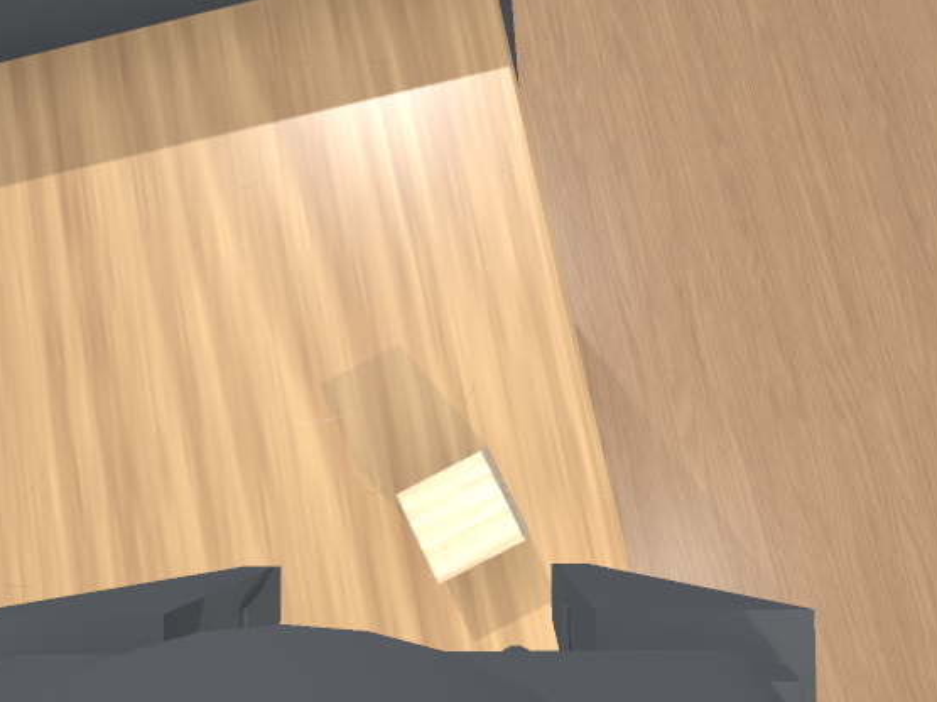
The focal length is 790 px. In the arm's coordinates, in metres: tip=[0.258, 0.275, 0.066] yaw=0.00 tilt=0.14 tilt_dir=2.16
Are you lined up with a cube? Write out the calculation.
Cube: at (463, 515)
Going straight down, the gripper lands at: (478, 506)
Gap right in the picture: about -0.006 m
Gap up in the picture: about -0.004 m
Picture right, in the arm's axes = (cos(yaw), sin(yaw)) = (cos(0.00), sin(0.00)) = (1.000, 0.000)
Picture up, in the arm's axes = (-sin(yaw), cos(yaw)) = (0.000, 1.000)
Move = gap right * picture right + gap up * picture up = -0.006 * (1.000, 0.000) + (-0.004) * (0.000, 1.000) = (-0.006, -0.004) m
New position = tip + move = (0.258, 0.275) + (-0.006, -0.004) = (0.252, 0.271) m
Length of the move = sqrt((-0.006)^2 + (-0.004)^2) = 0.007 m
Lined up (within 0.02 m)? 0.007 < 0.02, so yes
